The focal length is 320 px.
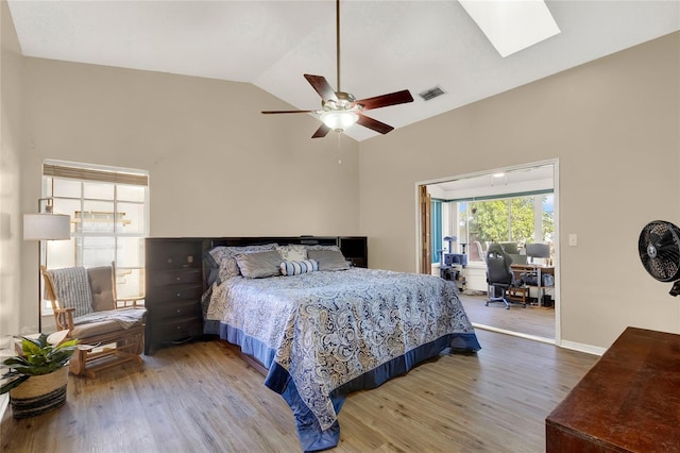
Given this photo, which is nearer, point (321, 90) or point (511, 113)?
point (321, 90)

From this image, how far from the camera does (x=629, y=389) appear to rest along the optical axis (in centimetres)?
90

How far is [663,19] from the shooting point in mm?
2691

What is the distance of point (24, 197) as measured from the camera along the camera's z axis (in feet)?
9.71

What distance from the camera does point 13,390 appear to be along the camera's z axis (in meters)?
2.15

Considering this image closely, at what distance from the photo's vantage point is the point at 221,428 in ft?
6.72

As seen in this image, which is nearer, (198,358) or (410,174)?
(198,358)

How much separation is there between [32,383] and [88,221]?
1876 mm

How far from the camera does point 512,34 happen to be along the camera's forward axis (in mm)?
2982

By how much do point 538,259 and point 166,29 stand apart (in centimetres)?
662

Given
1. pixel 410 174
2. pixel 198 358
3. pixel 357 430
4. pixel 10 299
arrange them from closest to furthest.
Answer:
pixel 357 430 → pixel 10 299 → pixel 198 358 → pixel 410 174

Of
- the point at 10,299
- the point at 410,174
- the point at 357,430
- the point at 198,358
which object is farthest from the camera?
the point at 410,174

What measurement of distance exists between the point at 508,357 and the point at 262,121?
4.18 meters

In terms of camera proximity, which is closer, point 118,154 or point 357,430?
point 357,430

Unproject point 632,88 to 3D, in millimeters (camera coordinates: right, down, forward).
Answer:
(2748, -1292, 3000)

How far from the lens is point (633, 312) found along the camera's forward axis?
2996 millimetres

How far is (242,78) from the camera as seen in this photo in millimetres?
4223

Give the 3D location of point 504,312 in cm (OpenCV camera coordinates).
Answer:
(257, 134, 500)

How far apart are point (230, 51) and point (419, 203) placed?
3.16 m

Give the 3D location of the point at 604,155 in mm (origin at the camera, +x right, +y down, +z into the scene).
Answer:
(2615, -700, 3166)

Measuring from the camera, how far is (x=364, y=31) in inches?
125

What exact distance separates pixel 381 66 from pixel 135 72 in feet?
9.13

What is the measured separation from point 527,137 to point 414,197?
1.66 m
